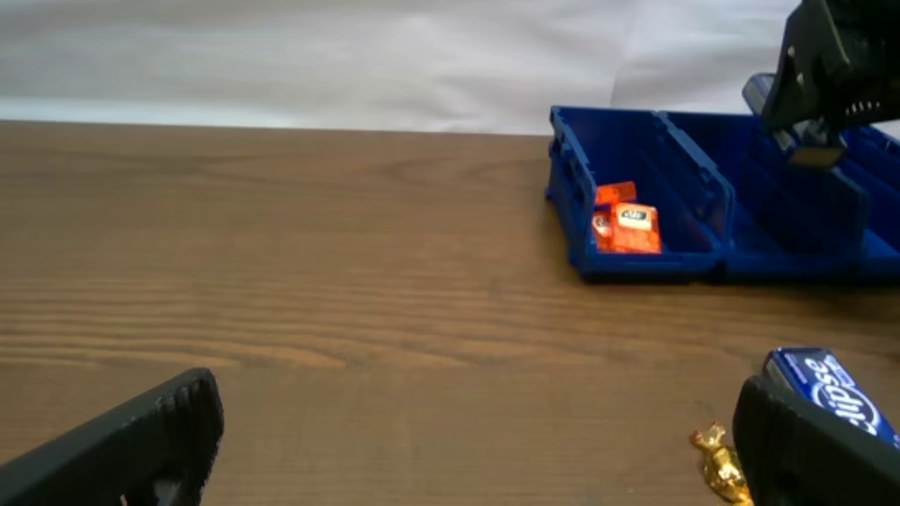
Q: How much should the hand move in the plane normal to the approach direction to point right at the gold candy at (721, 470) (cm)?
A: right: 12.1 cm, then down: 16.3 cm
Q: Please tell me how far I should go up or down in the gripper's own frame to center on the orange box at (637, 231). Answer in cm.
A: down: 12.1 cm
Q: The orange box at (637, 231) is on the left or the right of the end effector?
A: right
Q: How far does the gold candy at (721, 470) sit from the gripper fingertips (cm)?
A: around 23.6 cm
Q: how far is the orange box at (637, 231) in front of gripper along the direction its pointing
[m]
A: around 0.293 m
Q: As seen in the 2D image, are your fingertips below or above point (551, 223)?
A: below
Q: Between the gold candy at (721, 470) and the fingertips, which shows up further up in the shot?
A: the fingertips
